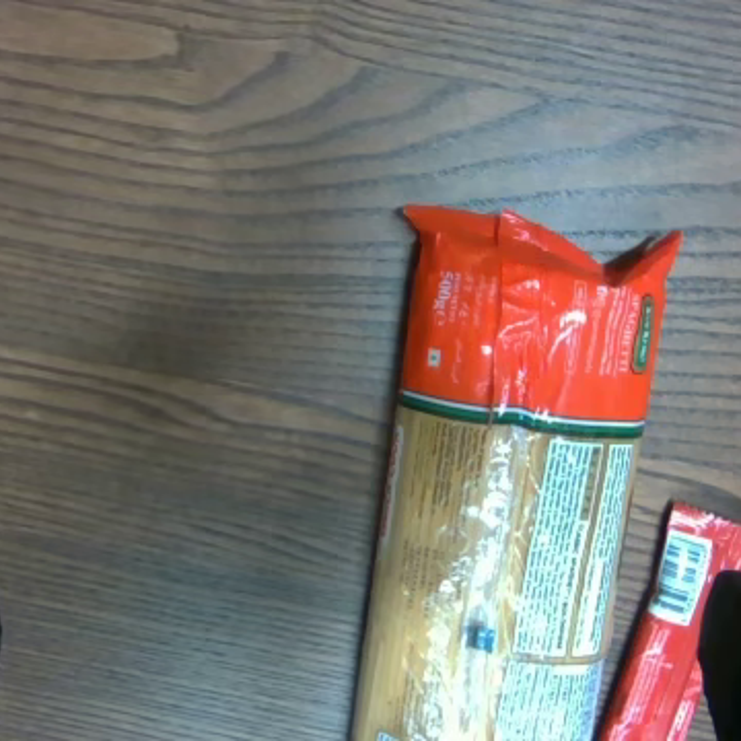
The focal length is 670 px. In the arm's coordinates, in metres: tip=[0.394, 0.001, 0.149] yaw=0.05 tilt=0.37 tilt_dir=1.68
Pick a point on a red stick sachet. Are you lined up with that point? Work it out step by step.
Red stick sachet: at (715, 546)
Spot straight below the gripper: (348, 426)
Error right in the picture ≈ 0.134 m
Error up in the picture ≈ -0.041 m
Picture right, in the arm's axes = (cos(yaw), sin(yaw)) = (cos(0.05), sin(0.05)) = (0.999, 0.050)
Picture up, in the arm's axes = (-sin(yaw), cos(yaw)) = (-0.050, 0.999)
Move = error right * picture right + error up * picture up = 0.134 * (0.999, 0.050) + (-0.041) * (-0.050, 0.999) = (0.136, -0.034) m
New position = tip + move = (0.394, 0.001) + (0.136, -0.034) = (0.530, -0.033) m
Distance to move = sqrt(0.136^2 + (-0.034)^2) = 0.140 m
Lined up (within 0.02 m)? 0.140 >= 0.02, so no
